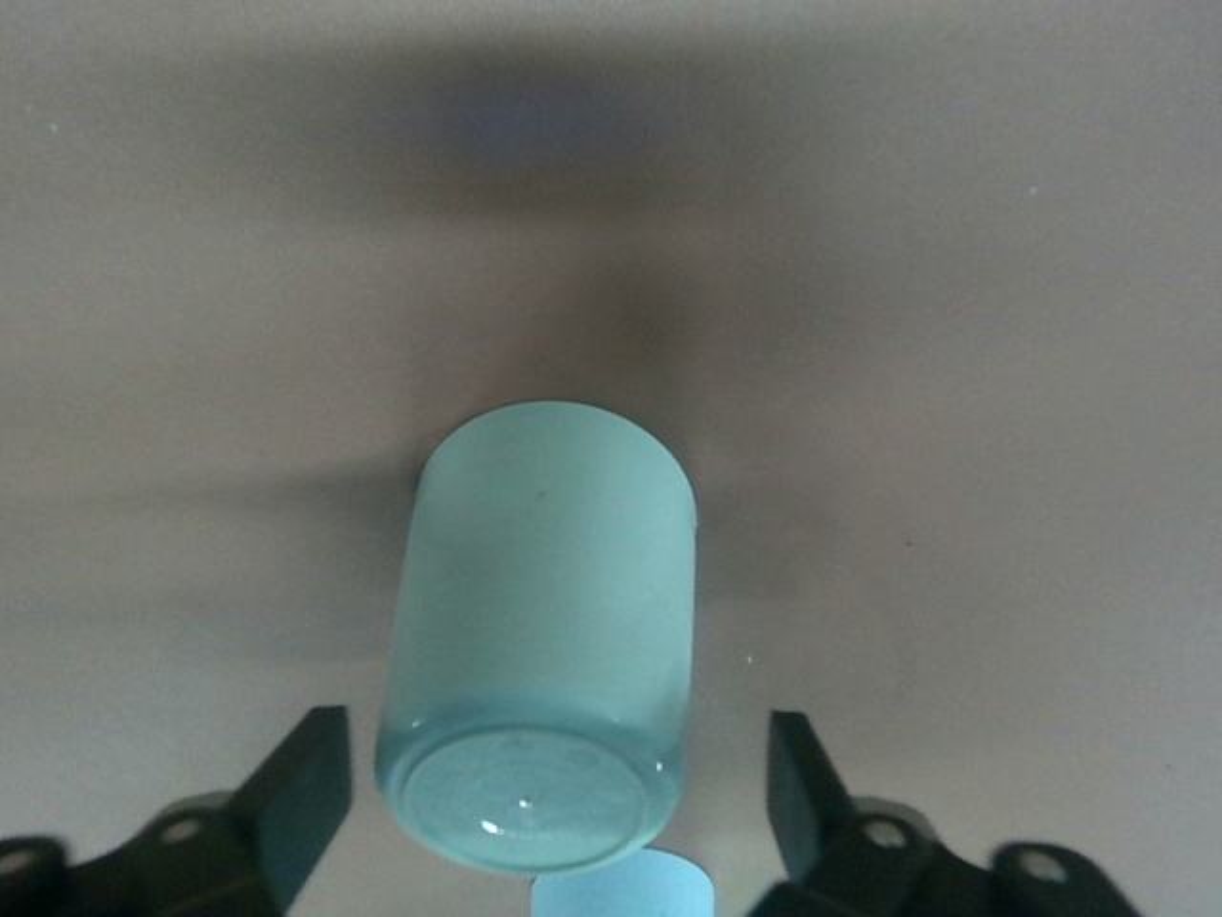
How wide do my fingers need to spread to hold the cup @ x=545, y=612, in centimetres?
Just about 6.3 cm.
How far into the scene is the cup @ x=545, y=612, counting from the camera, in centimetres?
Roughly 13.8 cm from the viewpoint.
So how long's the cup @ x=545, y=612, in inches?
I make the cup @ x=545, y=612 about 4.1 in.
